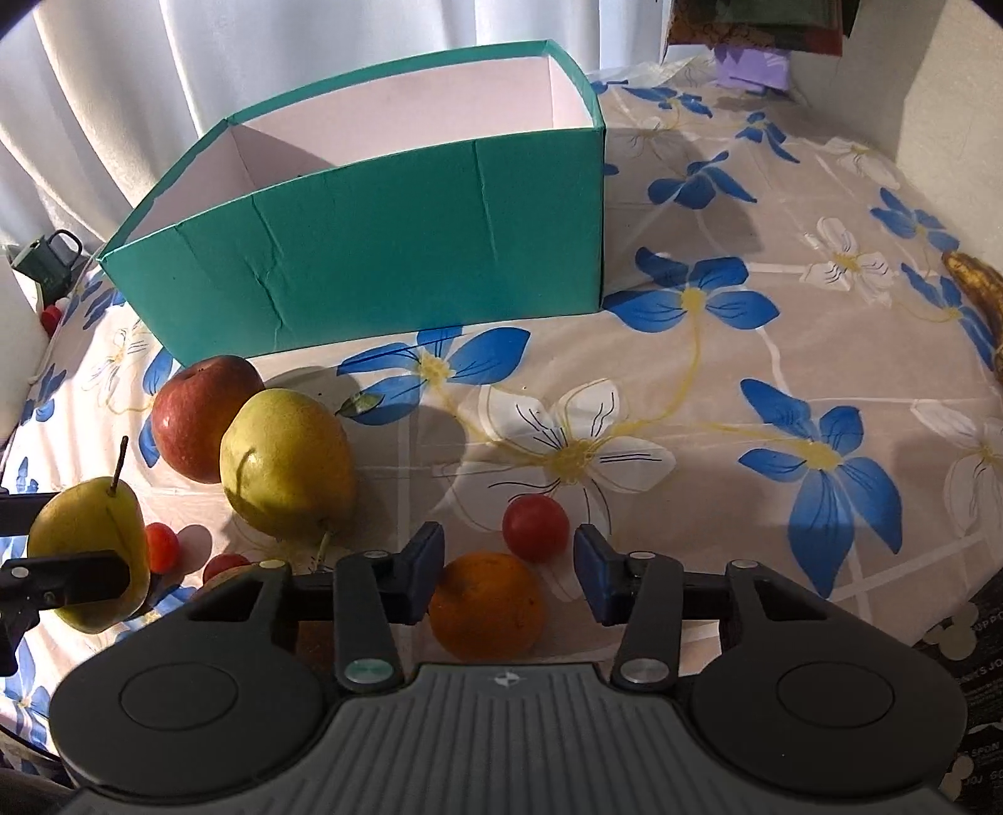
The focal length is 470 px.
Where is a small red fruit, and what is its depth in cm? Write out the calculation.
Position in the image: (534, 525)
Opposite edges: (535, 494), (535, 562)
Span in pixels = 562 − 494 = 68 px
True span ≈ 2.7 cm
Distance from the camera = focal length × true span / span in pixels = 470 × 2.7 / 68 = 18.7 cm
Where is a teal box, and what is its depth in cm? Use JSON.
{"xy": [433, 190], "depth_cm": 18.1}
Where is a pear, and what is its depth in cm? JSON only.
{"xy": [287, 471], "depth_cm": 16.2}
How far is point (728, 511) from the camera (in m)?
0.18
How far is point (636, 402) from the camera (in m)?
0.22
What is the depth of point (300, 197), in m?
0.17
